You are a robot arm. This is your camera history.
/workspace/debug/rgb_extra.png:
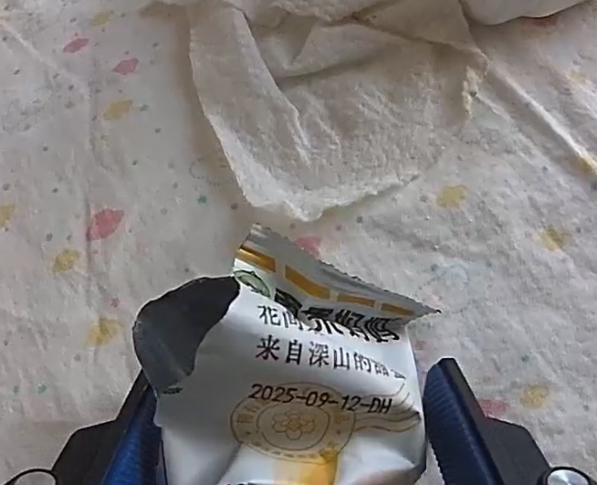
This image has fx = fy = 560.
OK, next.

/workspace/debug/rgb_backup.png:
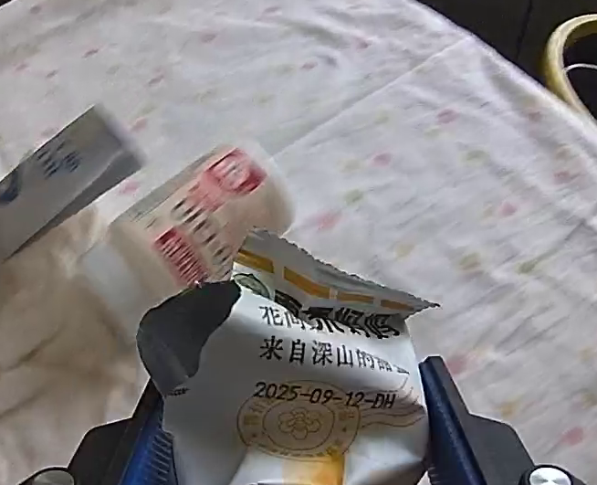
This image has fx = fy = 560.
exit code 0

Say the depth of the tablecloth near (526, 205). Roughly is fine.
26 cm
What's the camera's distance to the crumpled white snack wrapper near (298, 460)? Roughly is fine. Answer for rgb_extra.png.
9 cm
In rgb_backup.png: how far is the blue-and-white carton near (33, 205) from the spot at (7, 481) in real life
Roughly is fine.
11 cm
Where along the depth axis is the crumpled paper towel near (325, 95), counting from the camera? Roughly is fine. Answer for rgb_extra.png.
16 cm
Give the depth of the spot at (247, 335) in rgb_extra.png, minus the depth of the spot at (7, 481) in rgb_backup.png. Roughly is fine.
-10 cm
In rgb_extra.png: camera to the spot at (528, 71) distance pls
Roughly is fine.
17 cm
